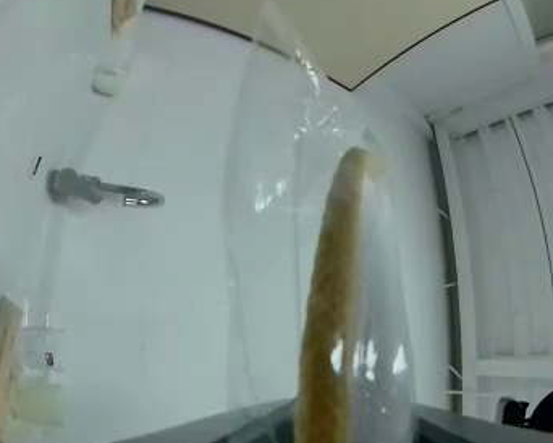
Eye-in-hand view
Say the depth of the point at (185, 371).
A. 103.8 centimeters
B. 51.7 centimeters
B.
What is the distance between the camera and the point at (495, 126)?
A. 93.8 centimeters
B. 140.1 centimeters
B.
what depth is the point at (445, 225) at
A. 149.8 centimeters
B. 39.5 centimeters
C. 76.9 centimeters
A.
What's the camera depth reading for the point at (552, 343)?
A. 115.1 centimeters
B. 68.2 centimeters
B.
Given 65 centimeters, is the point at (447, 96) nearer the camera than that?
A. No
B. Yes
A.
